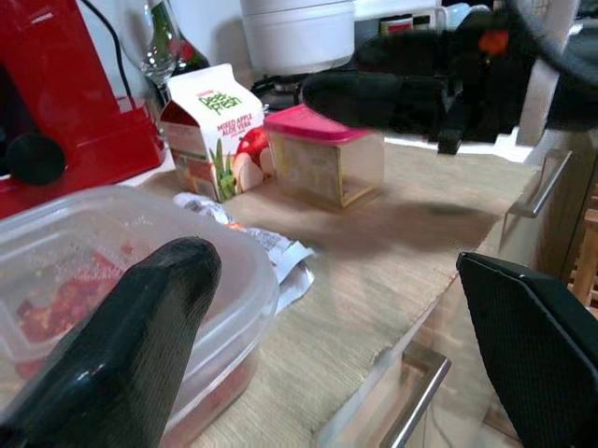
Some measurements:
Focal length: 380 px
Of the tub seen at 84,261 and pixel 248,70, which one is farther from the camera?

pixel 248,70

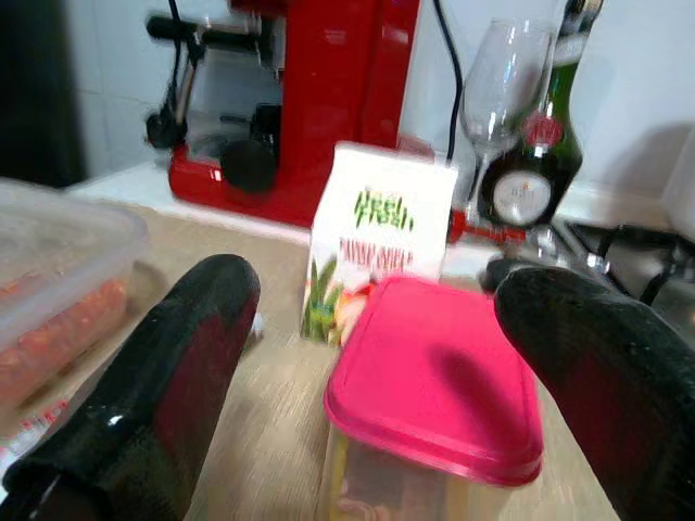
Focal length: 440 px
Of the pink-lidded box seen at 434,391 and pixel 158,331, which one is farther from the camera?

the pink-lidded box seen at 434,391

